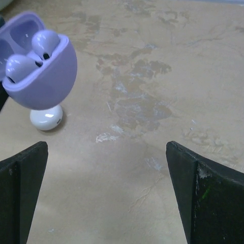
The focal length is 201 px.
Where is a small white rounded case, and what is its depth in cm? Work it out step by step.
Location: (46, 118)
Endpoints: (31, 122), (62, 115)
Size in pixels = sqrt((62 - 31)^2 + (122 - 115)^2) = 32 px
Real size: about 4.7 cm
Depth = focal length * real size / size in pixels = 201 * 4.7 / 32 = 29.5 cm
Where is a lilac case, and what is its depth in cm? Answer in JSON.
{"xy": [44, 76], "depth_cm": 10.9}
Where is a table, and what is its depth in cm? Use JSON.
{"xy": [171, 76], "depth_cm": 31.9}
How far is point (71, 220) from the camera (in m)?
0.244
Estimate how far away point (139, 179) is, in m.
0.255
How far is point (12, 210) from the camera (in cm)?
9.6
